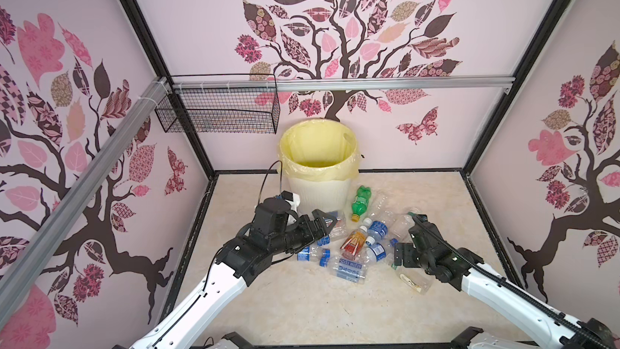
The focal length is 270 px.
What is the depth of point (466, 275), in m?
0.547
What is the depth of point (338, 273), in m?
0.886
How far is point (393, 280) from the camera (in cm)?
90.8
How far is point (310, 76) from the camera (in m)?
0.945
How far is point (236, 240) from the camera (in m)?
0.524
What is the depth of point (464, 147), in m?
1.222
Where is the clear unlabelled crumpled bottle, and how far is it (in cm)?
(380, 206), 105.2 cm
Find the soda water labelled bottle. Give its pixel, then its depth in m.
(350, 270), 0.874 m
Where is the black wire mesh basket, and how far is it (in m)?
(170, 124), 0.900 m
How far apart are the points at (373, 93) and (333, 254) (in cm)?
60.9
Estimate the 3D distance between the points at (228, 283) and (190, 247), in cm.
68.3
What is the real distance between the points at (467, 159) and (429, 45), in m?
0.579
